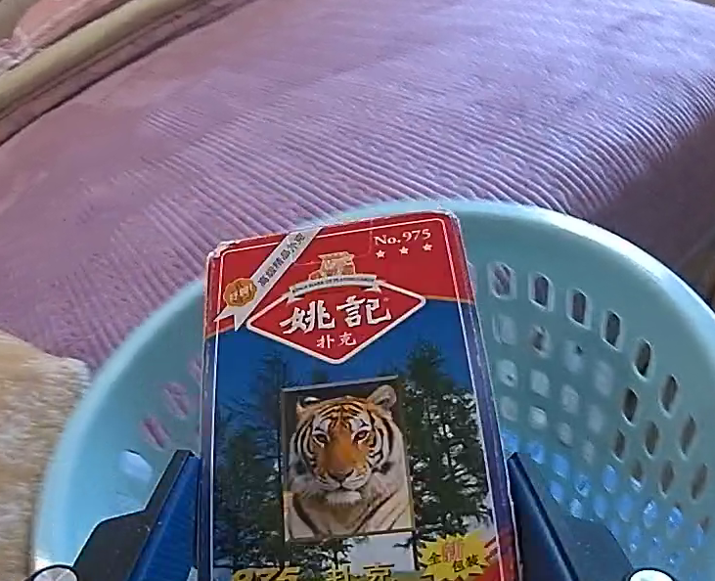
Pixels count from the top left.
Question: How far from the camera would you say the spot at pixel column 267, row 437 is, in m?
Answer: 0.116 metres.

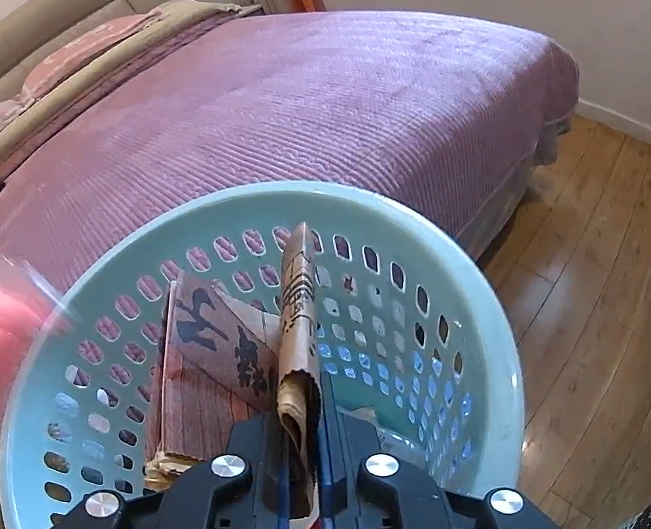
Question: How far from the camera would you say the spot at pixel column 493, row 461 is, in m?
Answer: 0.108 metres.

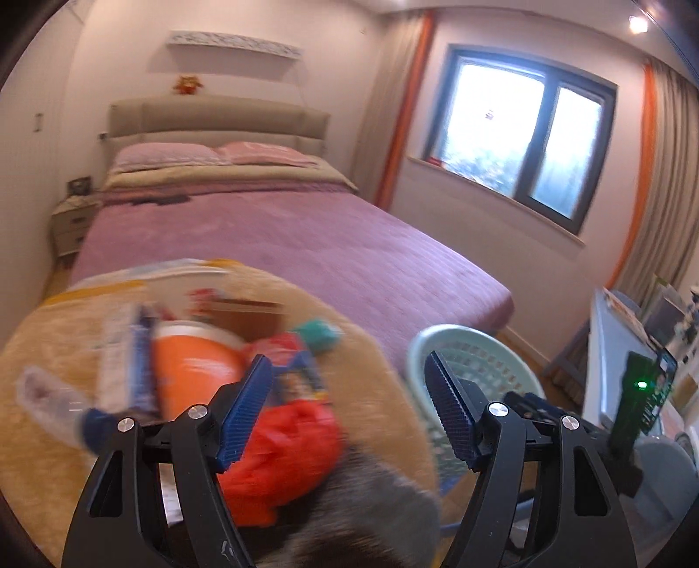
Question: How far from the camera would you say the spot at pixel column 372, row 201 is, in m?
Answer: 2.415 metres.

